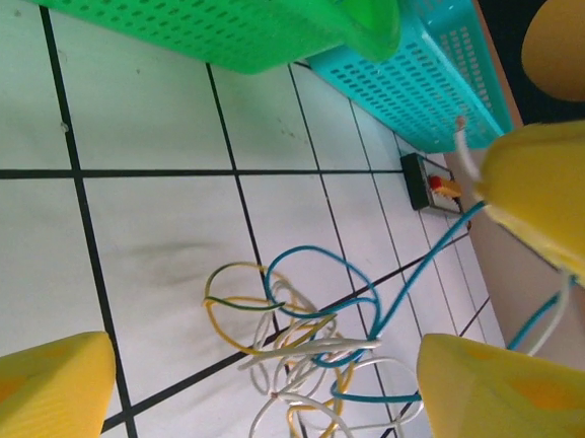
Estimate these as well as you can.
1. To put the green basket at [241, 16] where the light blue basket at [439, 78] is, should it go right or left in the photo?
right
2. Toward the green basket at [241, 16]: does the light blue basket at [439, 78] go closer to the camera or farther from the camera?
closer
